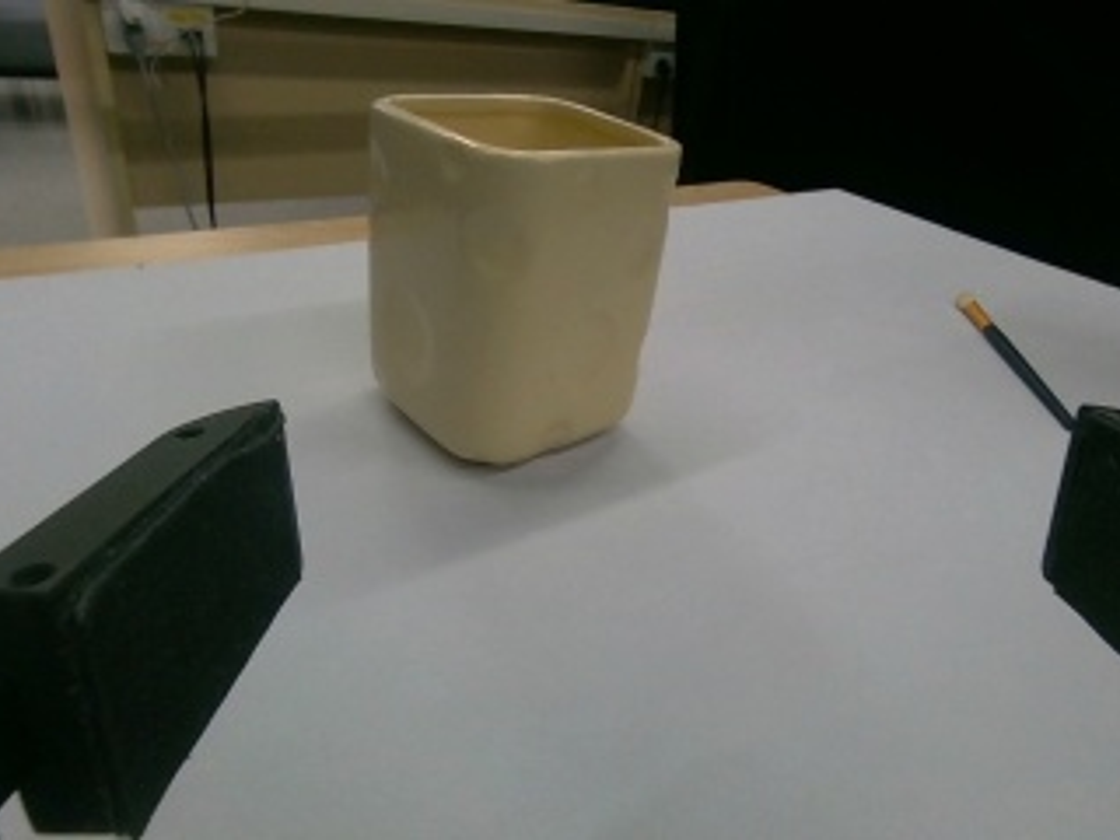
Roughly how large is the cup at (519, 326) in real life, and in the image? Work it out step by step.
Actual span: about 13.8 cm
Opposite edges: (516, 460), (526, 96)
Span in pixels = sqrt((526 - 516)^2 + (460 - 96)^2) = 364 px
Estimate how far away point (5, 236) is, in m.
2.064
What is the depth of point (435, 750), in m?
0.177
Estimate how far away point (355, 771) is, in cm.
17.0
